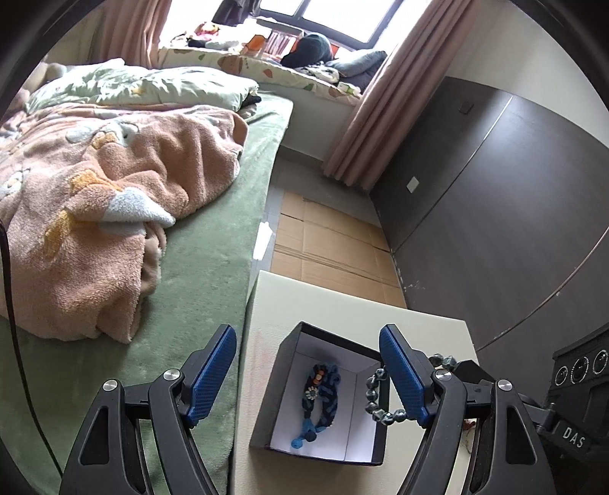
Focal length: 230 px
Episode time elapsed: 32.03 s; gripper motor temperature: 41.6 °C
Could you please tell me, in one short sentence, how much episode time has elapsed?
The elapsed episode time is 32.03 s.
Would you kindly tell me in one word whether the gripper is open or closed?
Open.
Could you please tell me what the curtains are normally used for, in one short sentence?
Curtains are normally used to block light and give privacy at a window.
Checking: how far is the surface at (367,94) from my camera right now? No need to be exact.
approx. 113 cm
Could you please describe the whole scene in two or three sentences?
This is a bedroom seen from above a pale tabletop, where a small box holds a blue braided item and a beaded bracelet rests over its edge between two gripper fingers. To the left is a bed with a green sheet and a fluffy peach blanket, and flattened cardboard lies on the floor beyond the table. At the back, a window with pinkish curtains sits above a ledge piled with assorted items.
